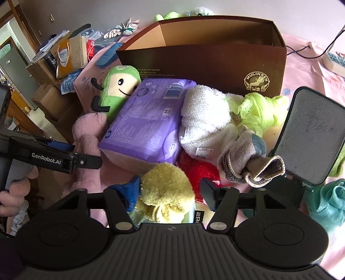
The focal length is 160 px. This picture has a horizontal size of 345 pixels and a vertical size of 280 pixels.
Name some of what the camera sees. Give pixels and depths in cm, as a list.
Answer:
- fuzzy yellow plush ball (166, 192): 11.9 cm
- orange paper bag (64, 58): 60.2 cm
- white terry towel (205, 116): 16.4 cm
- gold emblem (256, 81): 21.0 cm

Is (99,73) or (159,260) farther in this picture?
(99,73)

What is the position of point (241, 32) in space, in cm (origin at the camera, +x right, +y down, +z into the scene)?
(17.2, -26.5, 30.2)

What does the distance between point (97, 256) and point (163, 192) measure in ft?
0.275

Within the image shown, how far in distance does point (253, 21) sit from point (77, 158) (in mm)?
436

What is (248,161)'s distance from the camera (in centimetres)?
14.2

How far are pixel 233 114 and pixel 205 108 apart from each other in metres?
0.050

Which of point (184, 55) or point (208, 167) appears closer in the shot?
point (208, 167)

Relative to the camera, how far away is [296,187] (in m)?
0.151

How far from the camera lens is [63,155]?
0.137 metres

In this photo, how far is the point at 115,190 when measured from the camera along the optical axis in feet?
0.284

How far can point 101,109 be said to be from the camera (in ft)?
0.809

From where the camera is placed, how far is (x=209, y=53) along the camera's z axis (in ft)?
0.657

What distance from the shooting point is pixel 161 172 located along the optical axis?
5.06 inches

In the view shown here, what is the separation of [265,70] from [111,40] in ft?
2.648

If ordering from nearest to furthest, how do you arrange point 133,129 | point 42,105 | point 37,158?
point 37,158 < point 133,129 < point 42,105

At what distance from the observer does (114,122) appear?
0.215 m

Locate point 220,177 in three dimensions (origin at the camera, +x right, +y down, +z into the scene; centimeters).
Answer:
(5.6, 4.4, 17.7)
